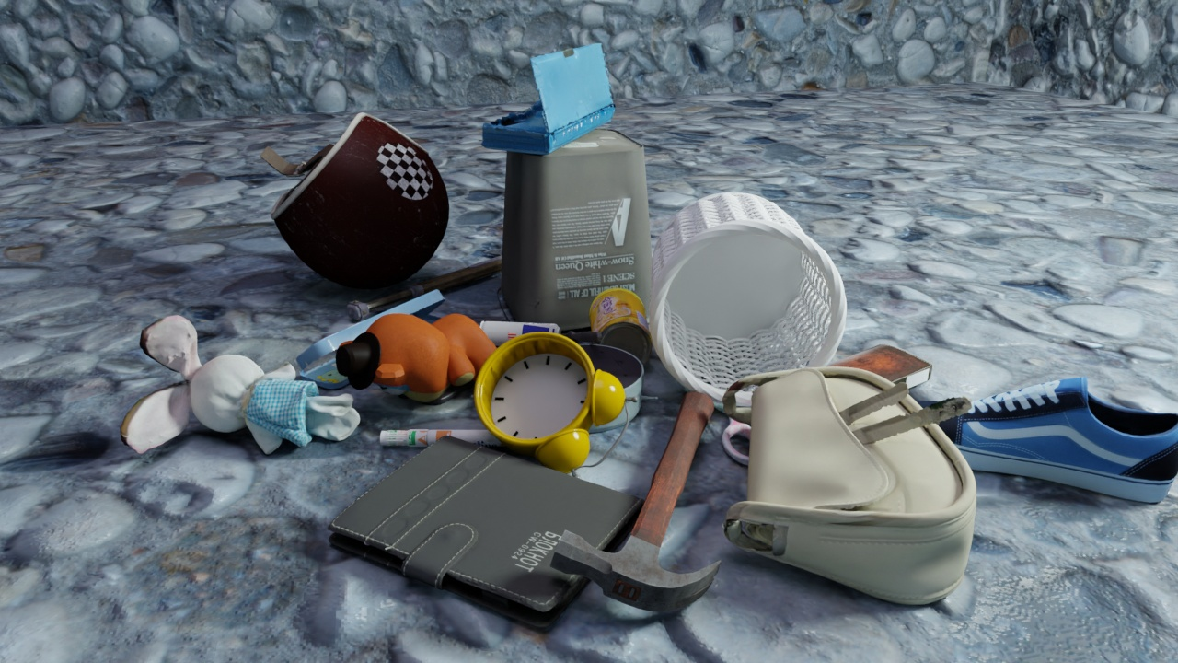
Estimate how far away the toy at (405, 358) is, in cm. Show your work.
Endpoints: (335, 352), (493, 352)
Physical span ≈ 16.3 cm
Span in the image = 493 − 335 = 158 px
Focal length ≈ 840 px
Distance = focal length × physical span / span in the image = 840 × 16.3 / 158 = 86.7 cm
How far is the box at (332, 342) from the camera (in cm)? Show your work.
Endpoints: (299, 371), (444, 299)
Physical span ≈ 19.1 cm
Span in the image = √((444 − 299)² + (371 − 299)²) = 162 px
Distance = focal length × physical span / span in the image = 840 × 19.1 / 162 = 99.0 cm
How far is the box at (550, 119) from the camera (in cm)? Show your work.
Endpoints: (485, 123), (607, 122)
Physical span ≈ 15.1 cm
Span in the image = √((607 − 485)² + (123 − 122)²) = 122 px
Distance = focal length × physical span / span in the image = 840 × 15.1 / 122 = 104.0 cm
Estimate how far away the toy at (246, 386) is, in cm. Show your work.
Endpoints: (125, 416), (361, 419)
Physical span ≈ 22.9 cm
Span in the image = √((361 − 125)² + (419 − 416)²) = 236 px
Distance = focal length × physical span / span in the image = 840 × 22.9 / 236 = 81.5 cm
